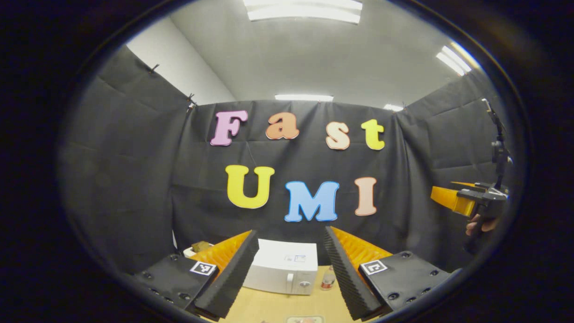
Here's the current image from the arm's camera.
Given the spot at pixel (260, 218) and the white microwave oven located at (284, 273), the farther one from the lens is the spot at pixel (260, 218).
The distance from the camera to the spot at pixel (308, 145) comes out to 1066 millimetres.
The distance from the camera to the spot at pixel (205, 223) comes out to 908 millimetres.
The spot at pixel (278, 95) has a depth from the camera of 3099 millimetres.
